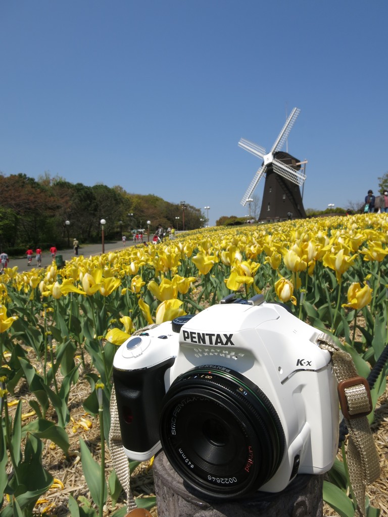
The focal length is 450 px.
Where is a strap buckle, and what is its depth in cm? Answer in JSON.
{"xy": [354, 397], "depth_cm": 22.4}
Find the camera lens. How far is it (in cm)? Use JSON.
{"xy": [221, 432], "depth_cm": 23.0}
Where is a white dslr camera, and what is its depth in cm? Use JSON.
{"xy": [230, 397], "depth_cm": 20.6}
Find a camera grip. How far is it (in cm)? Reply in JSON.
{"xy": [140, 405], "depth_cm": 26.0}
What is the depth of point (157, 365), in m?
0.258
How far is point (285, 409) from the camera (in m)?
0.211
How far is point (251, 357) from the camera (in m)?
0.214
